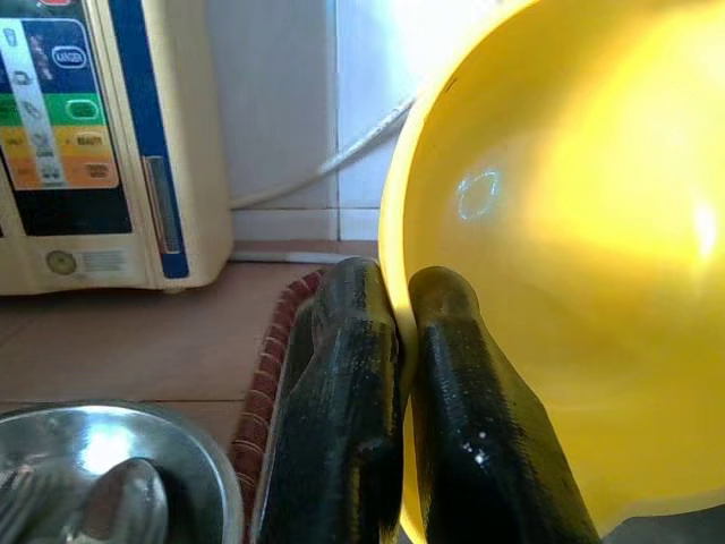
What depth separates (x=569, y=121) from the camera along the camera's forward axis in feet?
0.416

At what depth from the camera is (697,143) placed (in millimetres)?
126

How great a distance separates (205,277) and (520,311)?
0.260 meters

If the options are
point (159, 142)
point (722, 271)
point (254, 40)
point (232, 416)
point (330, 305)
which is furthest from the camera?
point (254, 40)

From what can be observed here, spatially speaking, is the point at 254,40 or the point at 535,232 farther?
the point at 254,40

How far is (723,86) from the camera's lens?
0.388ft

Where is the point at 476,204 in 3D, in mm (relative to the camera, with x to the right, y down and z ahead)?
(32, -19, 131)

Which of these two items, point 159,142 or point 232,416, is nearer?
point 232,416

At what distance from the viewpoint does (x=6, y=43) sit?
263 mm

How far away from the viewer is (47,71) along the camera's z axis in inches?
10.64

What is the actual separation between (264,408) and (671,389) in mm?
199

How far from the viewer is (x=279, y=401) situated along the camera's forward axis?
27.7 centimetres

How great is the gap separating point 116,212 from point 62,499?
0.619 ft

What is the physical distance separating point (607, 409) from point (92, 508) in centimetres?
18.2

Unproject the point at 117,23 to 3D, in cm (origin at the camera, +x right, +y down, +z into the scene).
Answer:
(-14.5, -14.6, 26.5)

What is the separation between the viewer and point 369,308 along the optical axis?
0.076m

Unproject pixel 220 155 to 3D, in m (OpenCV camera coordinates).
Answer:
(-0.122, -0.098, 0.385)

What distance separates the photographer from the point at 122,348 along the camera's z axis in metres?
0.299

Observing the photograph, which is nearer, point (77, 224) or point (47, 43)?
point (47, 43)

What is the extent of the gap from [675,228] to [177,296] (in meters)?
0.337

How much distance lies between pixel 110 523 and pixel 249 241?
1.116 ft

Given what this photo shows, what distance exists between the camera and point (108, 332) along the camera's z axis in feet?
1.034

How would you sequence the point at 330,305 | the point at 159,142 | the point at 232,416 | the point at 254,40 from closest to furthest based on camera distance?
the point at 330,305 < the point at 232,416 < the point at 159,142 < the point at 254,40
